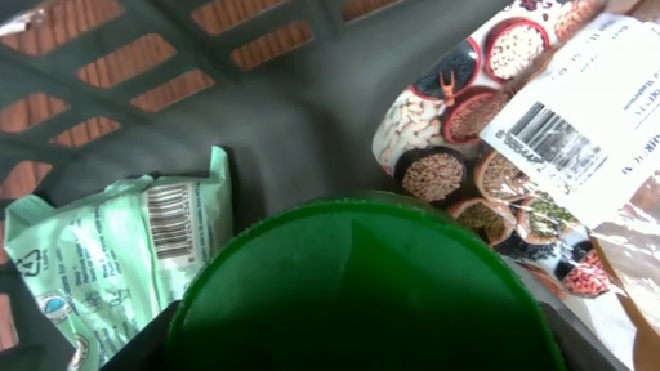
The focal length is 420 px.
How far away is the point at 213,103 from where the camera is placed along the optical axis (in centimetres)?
14.8

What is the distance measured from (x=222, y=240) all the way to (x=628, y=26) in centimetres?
13.4

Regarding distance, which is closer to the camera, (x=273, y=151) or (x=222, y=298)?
(x=222, y=298)

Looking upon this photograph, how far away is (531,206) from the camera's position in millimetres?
113

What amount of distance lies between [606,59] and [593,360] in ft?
0.275

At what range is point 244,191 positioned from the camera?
151mm

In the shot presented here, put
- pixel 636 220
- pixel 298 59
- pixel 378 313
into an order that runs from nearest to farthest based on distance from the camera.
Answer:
1. pixel 378 313
2. pixel 636 220
3. pixel 298 59

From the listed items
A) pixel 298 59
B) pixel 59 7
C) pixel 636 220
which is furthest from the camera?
pixel 59 7

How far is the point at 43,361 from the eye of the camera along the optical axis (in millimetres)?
151

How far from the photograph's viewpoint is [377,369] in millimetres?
67

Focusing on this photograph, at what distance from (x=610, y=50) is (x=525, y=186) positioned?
4.3 cm

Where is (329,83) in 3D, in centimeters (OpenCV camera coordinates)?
(0.0, -3.6, 14.7)

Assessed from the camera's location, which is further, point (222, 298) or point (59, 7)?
point (59, 7)

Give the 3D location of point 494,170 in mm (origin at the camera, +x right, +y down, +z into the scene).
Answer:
(46, -4, 116)

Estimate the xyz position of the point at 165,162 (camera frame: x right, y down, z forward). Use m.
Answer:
(-0.061, -0.008, 0.155)

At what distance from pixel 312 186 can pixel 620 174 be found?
0.300ft

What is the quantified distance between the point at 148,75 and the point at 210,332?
8.5 cm

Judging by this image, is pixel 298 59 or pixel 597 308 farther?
pixel 298 59

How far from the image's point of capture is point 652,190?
107mm

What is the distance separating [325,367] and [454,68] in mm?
97

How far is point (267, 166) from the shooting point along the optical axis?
15.0 cm

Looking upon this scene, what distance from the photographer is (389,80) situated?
14.4 centimetres

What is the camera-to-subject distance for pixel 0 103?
0.110m
